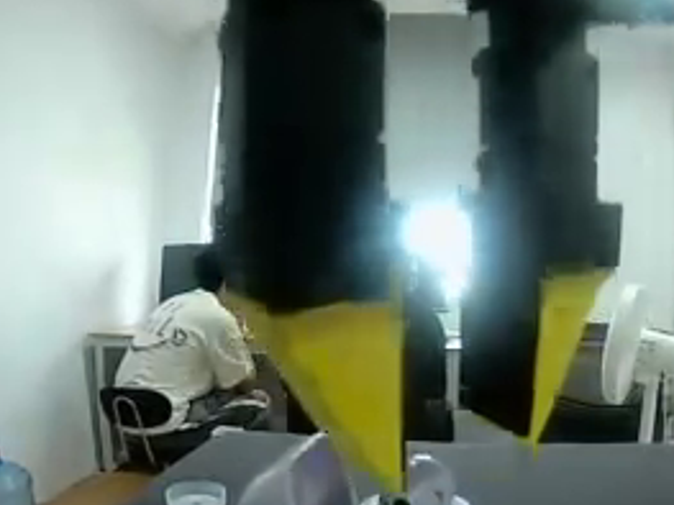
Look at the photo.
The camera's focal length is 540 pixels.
Query: what depth is pixel 654,255 at
Result: Roughly 2.51 meters
Query: Which sits closer to the camera, pixel 549,39 or pixel 406,139, in this frame?
Result: Pixel 549,39
Query: Who's farther from the camera here, pixel 293,96 or pixel 670,270?
Result: Pixel 670,270
Query: Which is more close to camera, pixel 103,483 or pixel 301,331?
Result: Pixel 301,331
Query: What's the length of the vector from pixel 301,331 to pixel 406,139?
Result: Roughly 2.80 meters
